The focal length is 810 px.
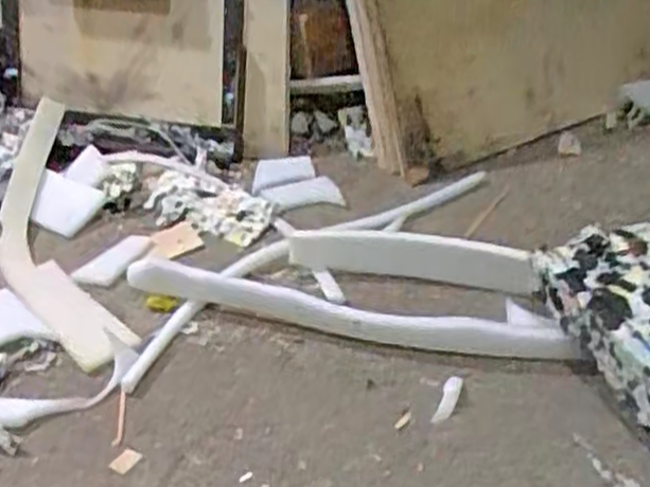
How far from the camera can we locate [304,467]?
59.2 cm

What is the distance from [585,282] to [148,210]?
1.788 ft

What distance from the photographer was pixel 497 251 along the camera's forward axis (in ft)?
2.366

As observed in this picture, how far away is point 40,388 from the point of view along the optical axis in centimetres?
70.1

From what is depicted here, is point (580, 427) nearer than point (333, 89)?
Yes

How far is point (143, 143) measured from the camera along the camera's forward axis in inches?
40.50

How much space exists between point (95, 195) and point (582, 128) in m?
0.610

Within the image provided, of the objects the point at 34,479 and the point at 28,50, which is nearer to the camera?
the point at 34,479

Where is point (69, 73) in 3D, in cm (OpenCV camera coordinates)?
(-34.1, -22.7, 108.3)

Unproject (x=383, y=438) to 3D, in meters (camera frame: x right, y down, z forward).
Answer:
(0.043, 0.146, 0.607)

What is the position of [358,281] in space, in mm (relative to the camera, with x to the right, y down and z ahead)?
(34, 37, 806)

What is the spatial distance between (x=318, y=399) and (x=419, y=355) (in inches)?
3.71

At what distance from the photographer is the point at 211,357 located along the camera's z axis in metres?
0.732

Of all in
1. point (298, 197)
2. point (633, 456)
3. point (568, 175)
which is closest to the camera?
point (633, 456)

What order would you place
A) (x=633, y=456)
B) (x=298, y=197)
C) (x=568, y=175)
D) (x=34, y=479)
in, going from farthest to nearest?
(x=298, y=197), (x=568, y=175), (x=34, y=479), (x=633, y=456)

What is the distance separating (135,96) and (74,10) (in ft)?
0.487

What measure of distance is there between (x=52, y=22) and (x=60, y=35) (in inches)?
0.78

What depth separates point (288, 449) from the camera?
0.609 meters

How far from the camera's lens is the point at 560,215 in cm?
87.1

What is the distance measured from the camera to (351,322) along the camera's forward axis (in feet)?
2.290

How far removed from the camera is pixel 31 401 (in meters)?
0.674

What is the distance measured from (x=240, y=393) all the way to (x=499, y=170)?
46.3 centimetres

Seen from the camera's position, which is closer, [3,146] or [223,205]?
[223,205]
